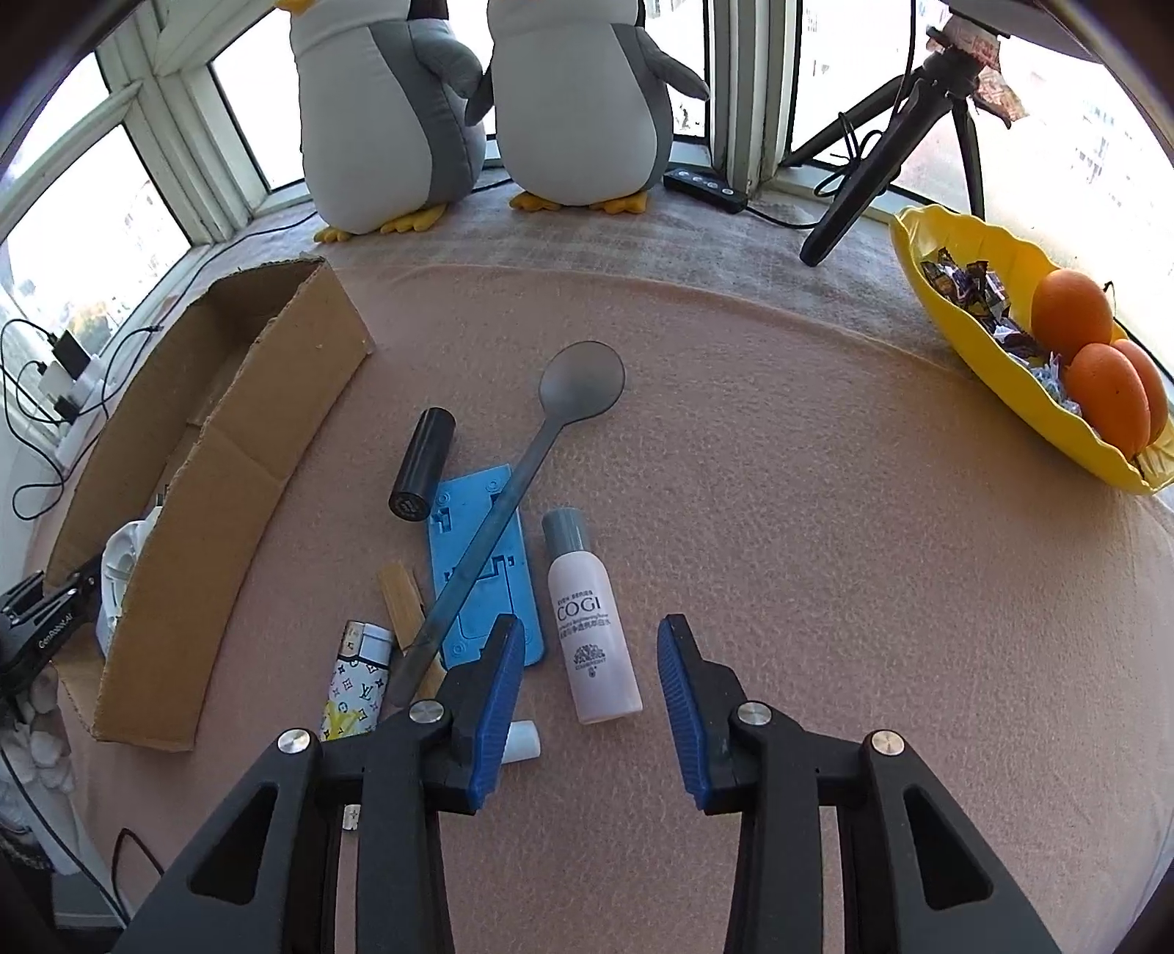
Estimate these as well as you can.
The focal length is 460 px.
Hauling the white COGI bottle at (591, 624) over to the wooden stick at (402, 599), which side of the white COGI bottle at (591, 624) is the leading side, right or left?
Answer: Left
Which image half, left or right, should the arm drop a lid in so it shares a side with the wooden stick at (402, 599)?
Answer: Left
